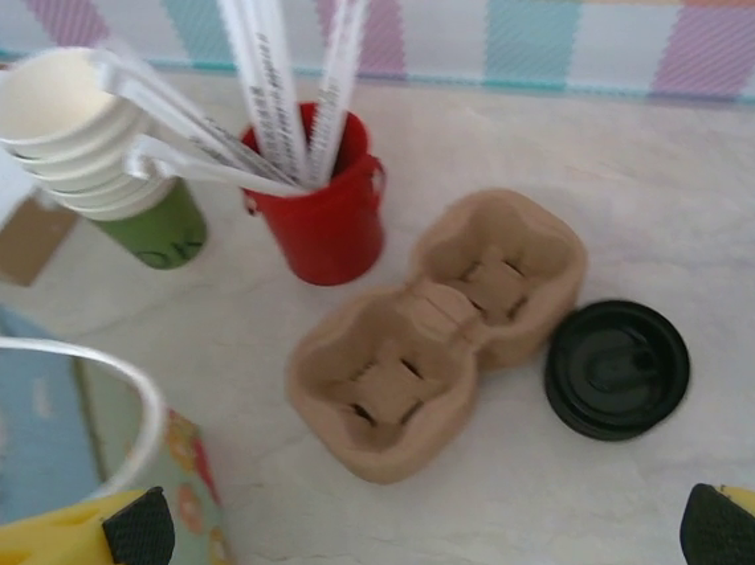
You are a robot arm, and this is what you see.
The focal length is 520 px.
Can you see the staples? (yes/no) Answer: No
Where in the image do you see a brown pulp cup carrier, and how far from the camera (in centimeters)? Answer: [437, 343], 32.4 cm
